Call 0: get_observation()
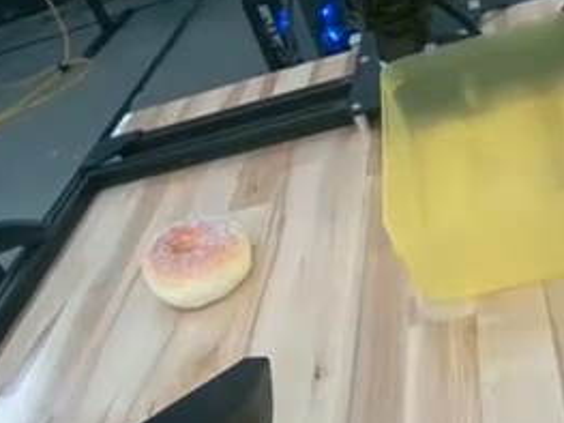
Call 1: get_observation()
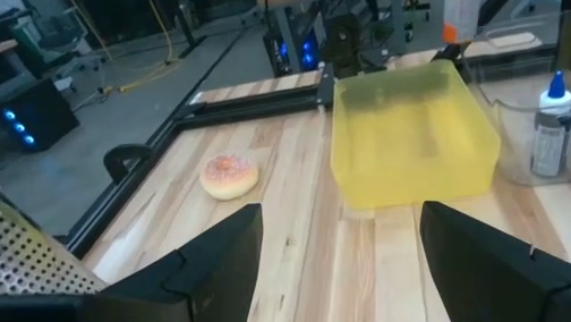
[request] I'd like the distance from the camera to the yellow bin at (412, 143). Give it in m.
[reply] 0.52
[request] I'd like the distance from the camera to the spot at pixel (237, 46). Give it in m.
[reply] 4.15
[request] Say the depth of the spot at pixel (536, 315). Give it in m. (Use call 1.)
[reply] 0.06
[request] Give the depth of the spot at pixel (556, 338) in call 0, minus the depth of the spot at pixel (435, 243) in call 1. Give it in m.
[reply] 0.29
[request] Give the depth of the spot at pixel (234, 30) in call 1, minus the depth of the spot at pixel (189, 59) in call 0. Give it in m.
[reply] 1.02
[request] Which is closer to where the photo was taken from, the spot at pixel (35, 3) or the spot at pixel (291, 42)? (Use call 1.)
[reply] spot at pixel (291, 42)
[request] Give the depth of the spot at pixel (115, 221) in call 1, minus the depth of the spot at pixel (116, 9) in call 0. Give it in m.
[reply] -4.45
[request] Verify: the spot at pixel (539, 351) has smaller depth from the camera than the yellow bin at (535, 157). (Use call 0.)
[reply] yes
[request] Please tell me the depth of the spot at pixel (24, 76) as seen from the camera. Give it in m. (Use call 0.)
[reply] 4.75
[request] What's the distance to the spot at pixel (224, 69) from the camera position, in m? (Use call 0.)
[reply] 3.38
